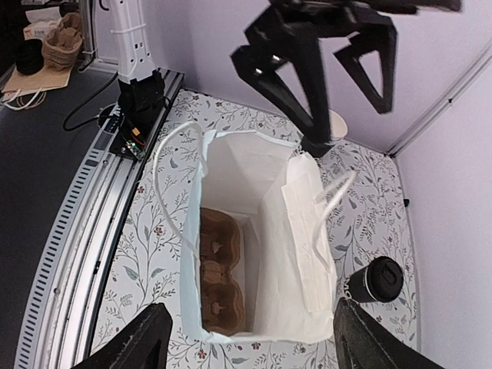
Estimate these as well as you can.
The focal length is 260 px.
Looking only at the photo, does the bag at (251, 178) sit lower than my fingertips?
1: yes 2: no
2
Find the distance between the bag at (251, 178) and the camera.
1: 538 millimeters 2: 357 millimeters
2
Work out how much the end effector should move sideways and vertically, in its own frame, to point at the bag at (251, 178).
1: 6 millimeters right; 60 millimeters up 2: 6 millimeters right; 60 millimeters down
2
